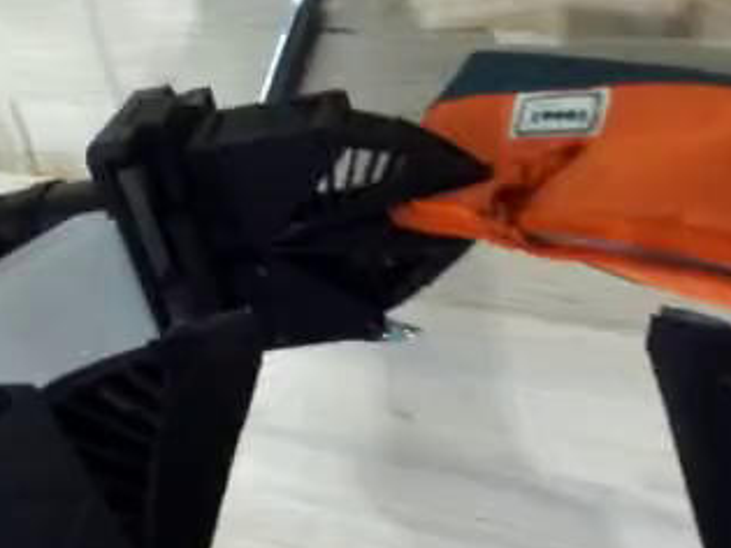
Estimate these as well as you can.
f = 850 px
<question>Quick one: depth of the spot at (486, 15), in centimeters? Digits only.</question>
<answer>35.0</answer>
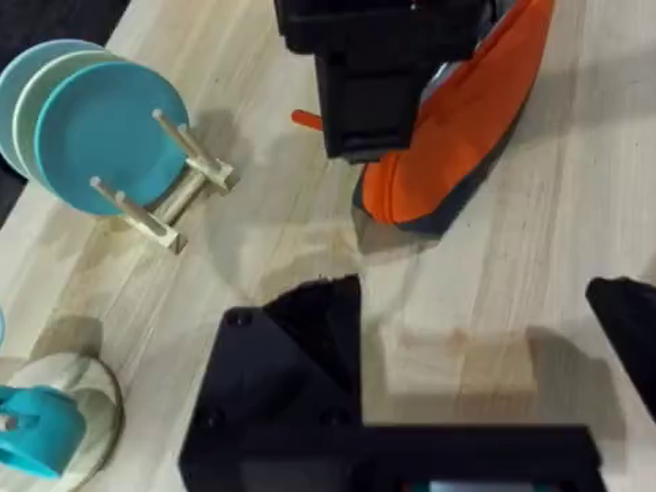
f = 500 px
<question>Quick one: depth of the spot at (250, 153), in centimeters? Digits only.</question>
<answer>43.2</answer>
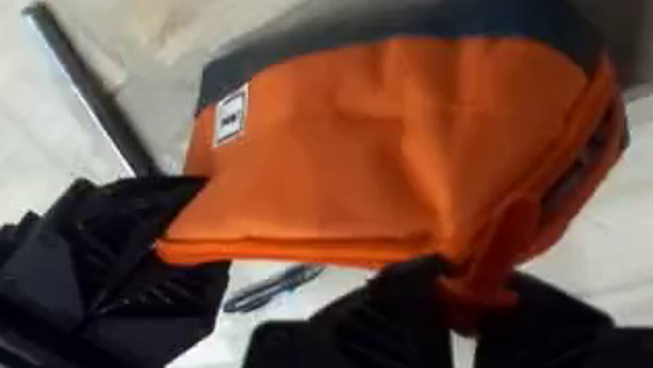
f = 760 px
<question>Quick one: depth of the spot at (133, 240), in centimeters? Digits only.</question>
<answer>35.9</answer>
